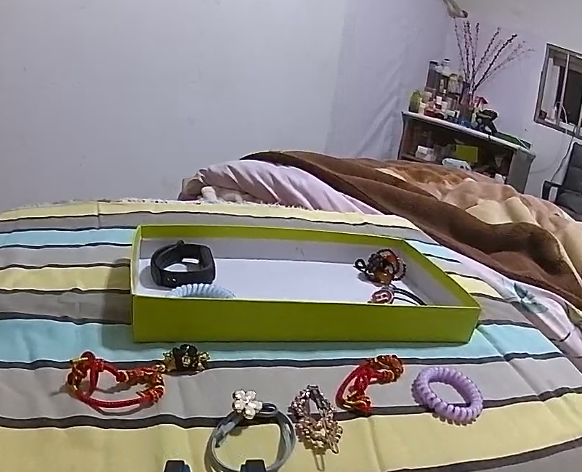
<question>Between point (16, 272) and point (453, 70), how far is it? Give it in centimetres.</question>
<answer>roughly 297.0 centimetres</answer>
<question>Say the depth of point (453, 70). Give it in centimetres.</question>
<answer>Somewhere near 272.2 centimetres.</answer>
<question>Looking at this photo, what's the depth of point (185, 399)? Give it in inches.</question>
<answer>Estimated at 9.2 inches.</answer>
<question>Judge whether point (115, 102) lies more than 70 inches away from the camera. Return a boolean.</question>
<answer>False</answer>
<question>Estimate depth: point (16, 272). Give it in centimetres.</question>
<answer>The camera is 34.5 centimetres from point (16, 272).</answer>
